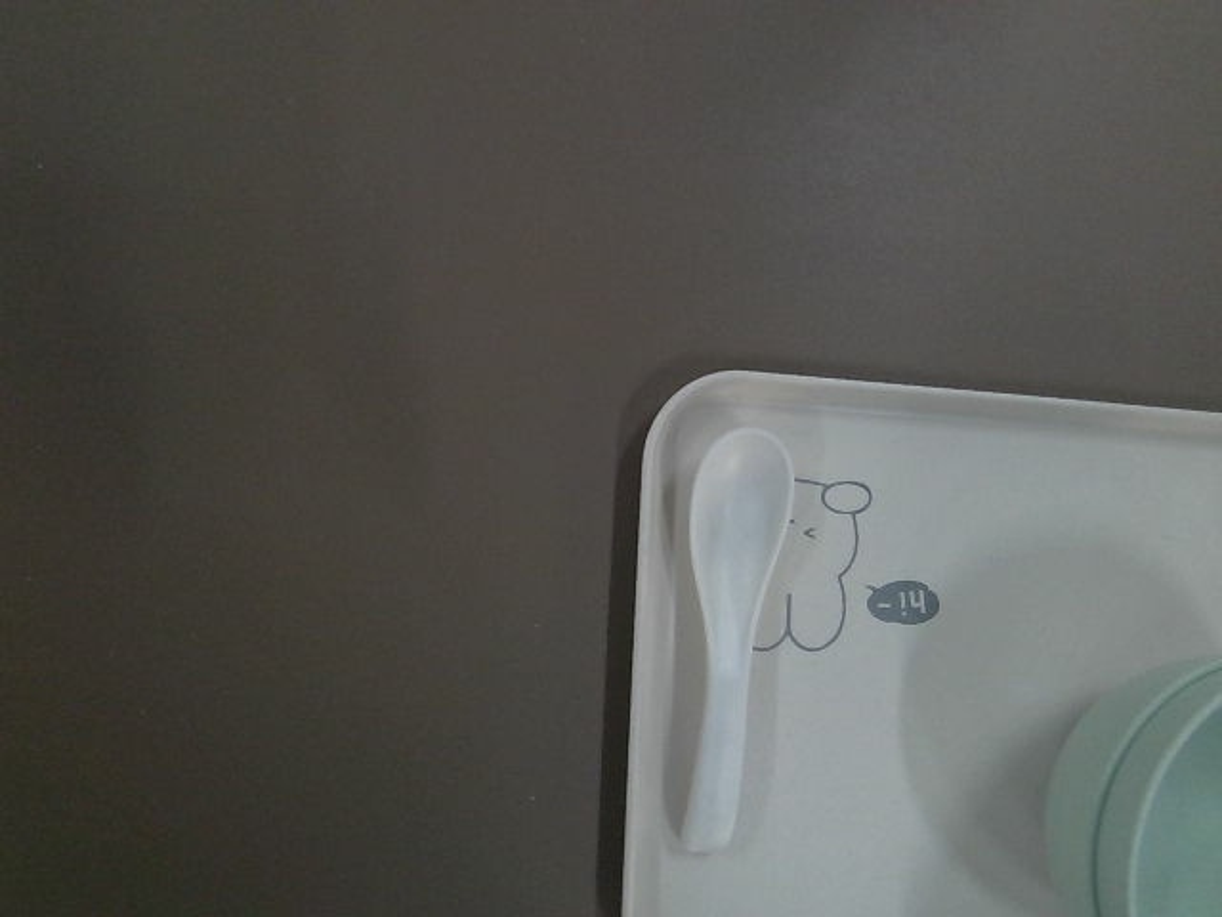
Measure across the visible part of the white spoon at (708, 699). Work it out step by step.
Real size ≈ 14.5 cm
Edge pixels: (684, 845), (753, 429)
Size in the image = √((753 − 684)² + (845 − 429)²) = 422 px
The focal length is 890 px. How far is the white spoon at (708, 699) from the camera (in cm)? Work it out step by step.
Depth = focal length × real size / size in the image = 890 × 14.5 / 422 = 30.6 cm
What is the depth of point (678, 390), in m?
0.32
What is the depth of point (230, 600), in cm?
29.3
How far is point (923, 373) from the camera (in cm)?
33.7
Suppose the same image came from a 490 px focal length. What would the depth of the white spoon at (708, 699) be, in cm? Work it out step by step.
Depth = focal length × real size / size in the image = 490 × 14.5 / 422 = 16.8 cm
